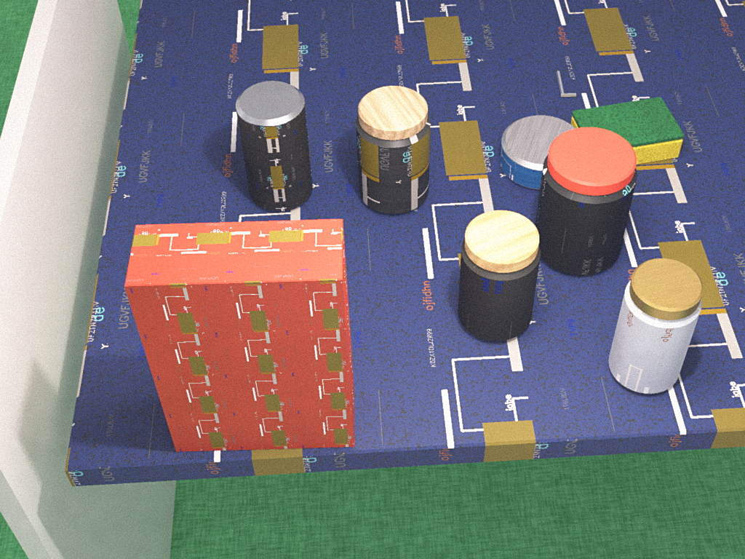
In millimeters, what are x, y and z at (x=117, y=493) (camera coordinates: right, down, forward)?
(-304, 254, 1238)

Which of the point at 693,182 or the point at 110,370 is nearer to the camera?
the point at 110,370

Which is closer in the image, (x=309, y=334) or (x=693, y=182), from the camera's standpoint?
(x=309, y=334)

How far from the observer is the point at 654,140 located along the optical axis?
1.07m

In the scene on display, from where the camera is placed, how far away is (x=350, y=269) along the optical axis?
1.01m

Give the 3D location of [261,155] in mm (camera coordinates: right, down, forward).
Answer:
(-107, -120, 1003)

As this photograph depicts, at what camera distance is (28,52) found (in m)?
1.04

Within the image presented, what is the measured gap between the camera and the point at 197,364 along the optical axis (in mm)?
786

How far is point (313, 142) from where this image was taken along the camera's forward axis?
1134mm

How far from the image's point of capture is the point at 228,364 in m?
0.79

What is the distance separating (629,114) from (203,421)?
1.849 ft

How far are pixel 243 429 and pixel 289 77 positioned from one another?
0.50 m

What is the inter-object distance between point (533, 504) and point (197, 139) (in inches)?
31.19

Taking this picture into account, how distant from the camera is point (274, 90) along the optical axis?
1.00m

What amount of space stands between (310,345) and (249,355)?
0.05 metres

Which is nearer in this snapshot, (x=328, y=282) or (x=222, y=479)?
(x=328, y=282)

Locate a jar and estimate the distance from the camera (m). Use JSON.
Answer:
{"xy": [393, 149], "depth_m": 0.985}

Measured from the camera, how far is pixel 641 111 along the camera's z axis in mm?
1104
